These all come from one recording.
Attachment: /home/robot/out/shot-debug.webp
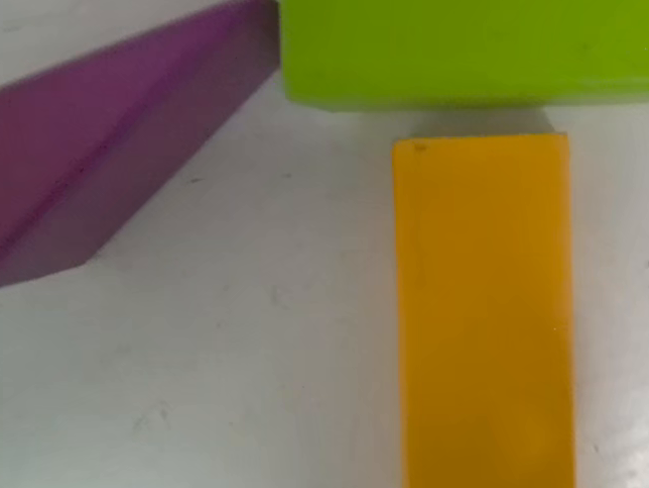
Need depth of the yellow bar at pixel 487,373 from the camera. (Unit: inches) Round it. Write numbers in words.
four inches
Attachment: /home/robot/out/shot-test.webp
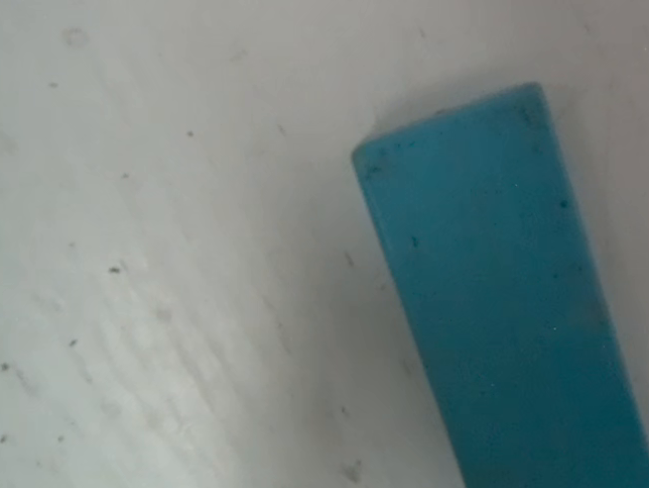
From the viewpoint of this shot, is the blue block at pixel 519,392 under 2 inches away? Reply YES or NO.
NO
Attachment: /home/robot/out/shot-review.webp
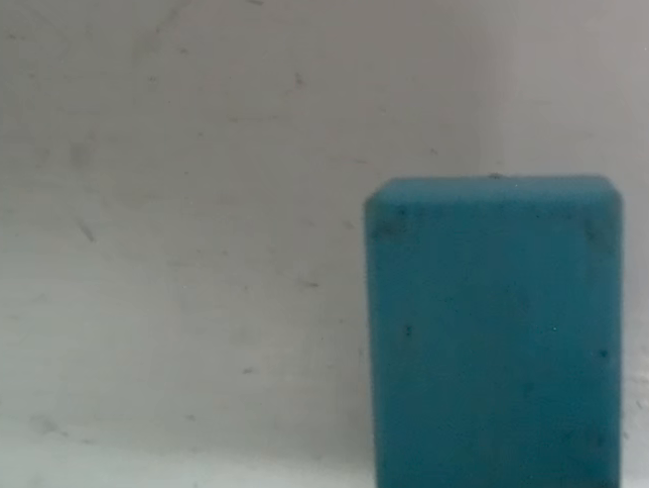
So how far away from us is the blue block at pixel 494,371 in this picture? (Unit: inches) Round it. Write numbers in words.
three inches
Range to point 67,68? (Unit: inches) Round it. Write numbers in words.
five inches
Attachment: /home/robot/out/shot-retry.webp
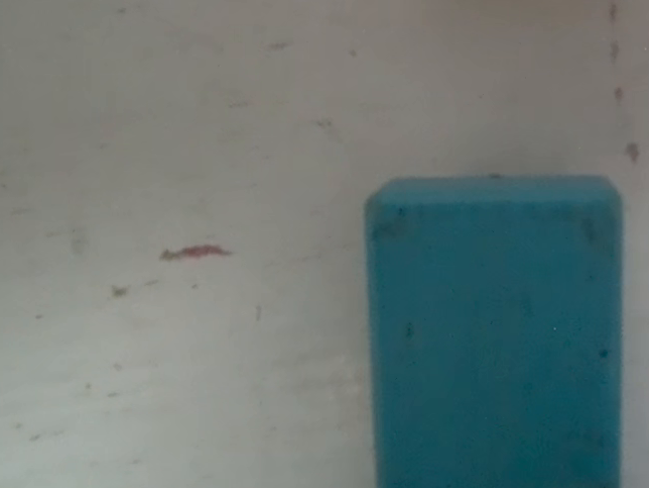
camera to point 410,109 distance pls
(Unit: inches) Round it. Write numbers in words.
four inches
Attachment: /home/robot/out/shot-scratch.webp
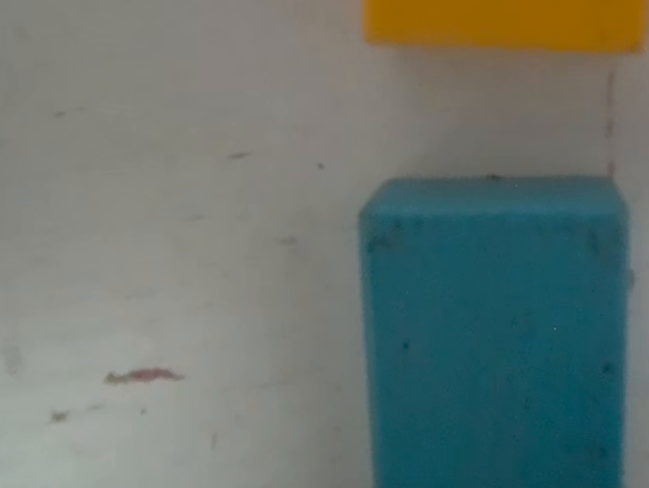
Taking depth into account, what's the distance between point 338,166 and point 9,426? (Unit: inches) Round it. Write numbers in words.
two inches
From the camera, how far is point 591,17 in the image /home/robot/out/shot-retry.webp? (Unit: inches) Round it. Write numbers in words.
three inches
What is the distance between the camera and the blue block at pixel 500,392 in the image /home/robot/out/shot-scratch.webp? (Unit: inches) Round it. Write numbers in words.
three inches
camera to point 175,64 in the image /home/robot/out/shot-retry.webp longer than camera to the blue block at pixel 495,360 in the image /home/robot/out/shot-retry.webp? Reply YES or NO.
YES
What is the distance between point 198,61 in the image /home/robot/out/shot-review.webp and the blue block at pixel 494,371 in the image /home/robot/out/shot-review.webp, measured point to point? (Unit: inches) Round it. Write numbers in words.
three inches
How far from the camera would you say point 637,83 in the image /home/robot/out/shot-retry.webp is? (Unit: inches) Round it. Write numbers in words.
three inches
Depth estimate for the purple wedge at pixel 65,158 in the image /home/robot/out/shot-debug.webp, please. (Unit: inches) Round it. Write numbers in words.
four inches
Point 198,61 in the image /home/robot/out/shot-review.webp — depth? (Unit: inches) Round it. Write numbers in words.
five inches
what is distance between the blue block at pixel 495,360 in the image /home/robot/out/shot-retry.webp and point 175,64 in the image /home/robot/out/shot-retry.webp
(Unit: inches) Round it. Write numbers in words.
two inches
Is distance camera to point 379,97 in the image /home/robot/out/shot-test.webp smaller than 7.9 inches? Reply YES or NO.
YES
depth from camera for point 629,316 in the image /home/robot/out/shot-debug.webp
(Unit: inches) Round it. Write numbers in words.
five inches
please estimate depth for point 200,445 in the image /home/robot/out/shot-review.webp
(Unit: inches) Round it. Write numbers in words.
five inches
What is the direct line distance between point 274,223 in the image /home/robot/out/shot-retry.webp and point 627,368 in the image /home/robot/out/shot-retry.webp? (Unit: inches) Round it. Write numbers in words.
two inches
